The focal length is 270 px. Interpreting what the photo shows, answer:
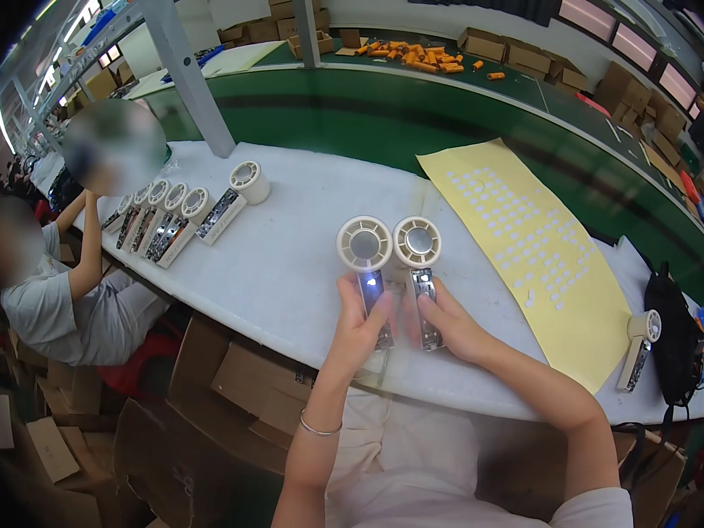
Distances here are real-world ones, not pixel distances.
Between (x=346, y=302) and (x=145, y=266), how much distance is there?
1.342 ft

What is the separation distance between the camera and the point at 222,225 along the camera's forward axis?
39.8cm

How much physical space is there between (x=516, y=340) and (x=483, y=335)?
101 mm

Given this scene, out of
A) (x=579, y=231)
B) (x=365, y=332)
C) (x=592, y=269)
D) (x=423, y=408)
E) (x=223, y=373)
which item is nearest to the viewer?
(x=365, y=332)

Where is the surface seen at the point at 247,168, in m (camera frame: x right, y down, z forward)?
(-0.169, -0.154, 0.394)

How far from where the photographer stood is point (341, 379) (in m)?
0.28

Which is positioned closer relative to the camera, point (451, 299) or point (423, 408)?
point (451, 299)

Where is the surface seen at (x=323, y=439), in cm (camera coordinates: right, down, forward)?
(-3.9, 21.5, 28.1)

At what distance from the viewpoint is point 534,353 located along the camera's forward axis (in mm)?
300

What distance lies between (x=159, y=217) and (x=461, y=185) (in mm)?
553

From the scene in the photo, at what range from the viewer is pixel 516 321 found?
0.32 m

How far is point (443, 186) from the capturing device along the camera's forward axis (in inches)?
16.48

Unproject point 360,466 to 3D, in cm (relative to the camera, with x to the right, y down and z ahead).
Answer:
(0.9, 34.8, 36.9)

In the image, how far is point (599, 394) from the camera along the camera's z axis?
0.823ft

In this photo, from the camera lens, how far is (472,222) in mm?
386

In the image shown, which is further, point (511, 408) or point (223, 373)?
point (223, 373)

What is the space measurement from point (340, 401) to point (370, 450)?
0.20 m

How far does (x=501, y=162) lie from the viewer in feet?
1.45

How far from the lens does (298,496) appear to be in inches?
9.73

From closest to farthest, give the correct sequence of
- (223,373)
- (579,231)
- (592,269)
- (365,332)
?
(365,332) < (592,269) < (579,231) < (223,373)

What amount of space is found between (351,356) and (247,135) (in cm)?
110.6

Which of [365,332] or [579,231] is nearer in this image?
[365,332]

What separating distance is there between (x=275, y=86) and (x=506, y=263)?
937mm
